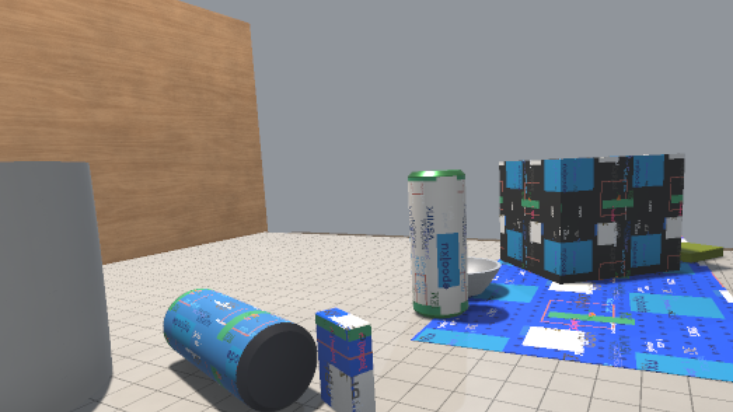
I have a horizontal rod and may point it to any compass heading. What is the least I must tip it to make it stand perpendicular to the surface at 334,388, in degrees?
0°.
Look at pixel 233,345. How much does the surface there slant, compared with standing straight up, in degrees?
38°.
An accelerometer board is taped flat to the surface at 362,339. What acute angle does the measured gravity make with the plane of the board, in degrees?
0°.
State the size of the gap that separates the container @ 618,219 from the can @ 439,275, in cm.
13.2 centimeters.
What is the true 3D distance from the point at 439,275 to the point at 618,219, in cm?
24.8 centimeters.
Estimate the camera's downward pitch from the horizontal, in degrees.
5°.
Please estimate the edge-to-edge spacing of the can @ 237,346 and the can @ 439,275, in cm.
14.4 centimeters.
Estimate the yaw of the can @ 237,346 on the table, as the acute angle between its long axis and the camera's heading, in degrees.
40°.
